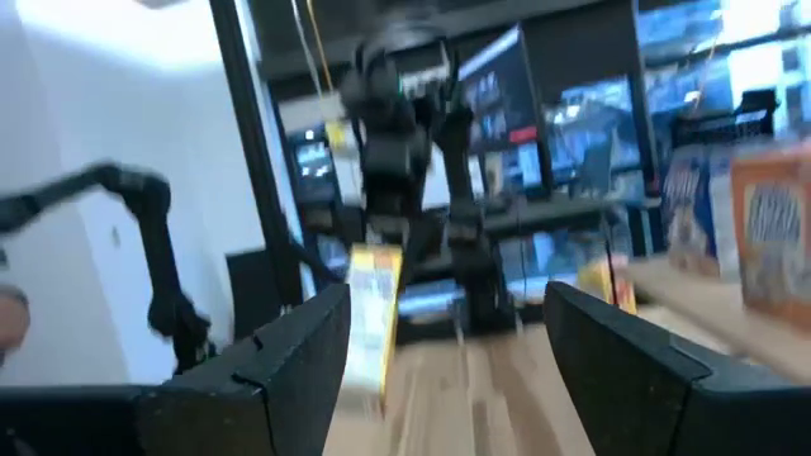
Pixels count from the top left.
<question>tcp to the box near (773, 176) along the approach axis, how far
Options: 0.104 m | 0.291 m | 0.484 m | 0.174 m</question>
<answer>0.174 m</answer>
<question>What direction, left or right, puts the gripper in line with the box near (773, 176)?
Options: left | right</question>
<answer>right</answer>
